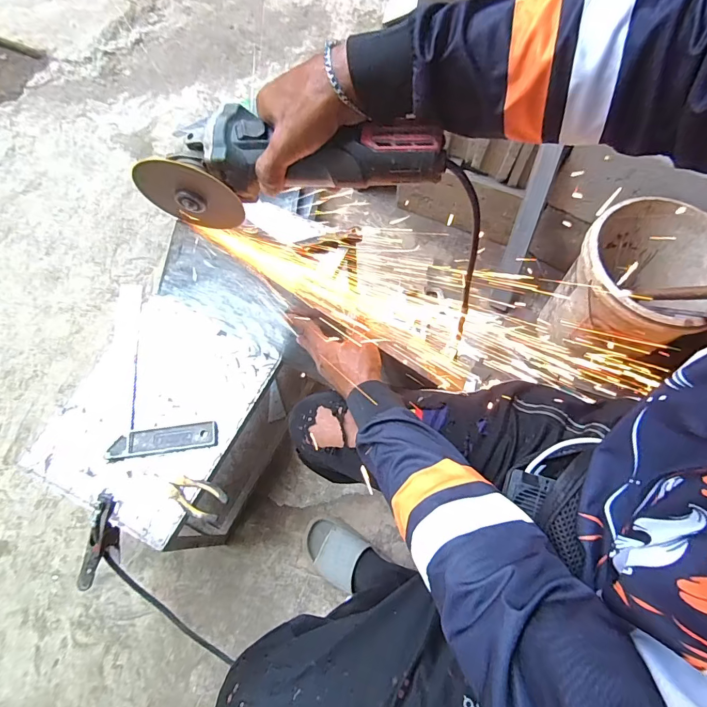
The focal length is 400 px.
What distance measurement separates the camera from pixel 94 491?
26.16 inches

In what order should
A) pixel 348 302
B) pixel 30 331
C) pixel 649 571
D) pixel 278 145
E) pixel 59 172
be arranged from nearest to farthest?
1. pixel 649 571
2. pixel 278 145
3. pixel 348 302
4. pixel 30 331
5. pixel 59 172

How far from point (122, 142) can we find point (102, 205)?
0.853 feet

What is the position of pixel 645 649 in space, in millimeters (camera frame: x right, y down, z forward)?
(153, 156, 197)

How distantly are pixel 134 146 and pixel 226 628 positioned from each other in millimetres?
1455

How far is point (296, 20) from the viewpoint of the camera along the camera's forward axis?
65.75 inches

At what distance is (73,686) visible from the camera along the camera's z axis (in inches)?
31.37

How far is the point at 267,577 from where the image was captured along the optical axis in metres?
0.875

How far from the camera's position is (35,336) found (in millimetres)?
1123

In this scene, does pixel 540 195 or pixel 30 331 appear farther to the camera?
pixel 30 331

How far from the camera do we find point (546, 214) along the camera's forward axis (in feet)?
3.386

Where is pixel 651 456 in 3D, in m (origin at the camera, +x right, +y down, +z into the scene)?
(0.206, 0.072, 0.266)

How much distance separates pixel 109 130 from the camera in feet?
4.660

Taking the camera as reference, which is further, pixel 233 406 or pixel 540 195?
pixel 540 195

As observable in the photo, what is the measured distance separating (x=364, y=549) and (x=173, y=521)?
39.1 centimetres

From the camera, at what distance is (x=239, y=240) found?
47.5 centimetres

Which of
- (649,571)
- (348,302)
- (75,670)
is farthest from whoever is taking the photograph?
(75,670)

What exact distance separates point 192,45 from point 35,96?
0.572 metres

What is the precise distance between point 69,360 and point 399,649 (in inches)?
43.25

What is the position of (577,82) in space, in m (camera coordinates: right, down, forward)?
(0.150, -0.180, 0.276)

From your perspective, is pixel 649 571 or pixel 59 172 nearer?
pixel 649 571

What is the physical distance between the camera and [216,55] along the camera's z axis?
1.585 metres

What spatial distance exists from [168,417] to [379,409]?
0.455 m
